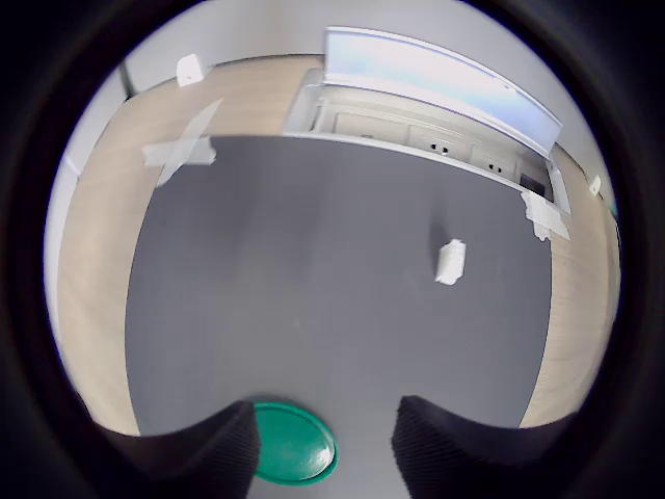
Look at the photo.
The camera is separated from the green lid seen at x=293, y=443 by one hundred sixty-three millimetres.
Along the camera's viewing axis, the spot at x=233, y=287 is one hundred ninety-four millimetres out.
distance from the white terminal seen at x=450, y=262 to the spot at x=297, y=125 is roughly one hundred seventy-five millimetres
The real-world distance between the green lid seen at x=293, y=443 and the spot at x=352, y=326 is approximately one hundred millimetres.
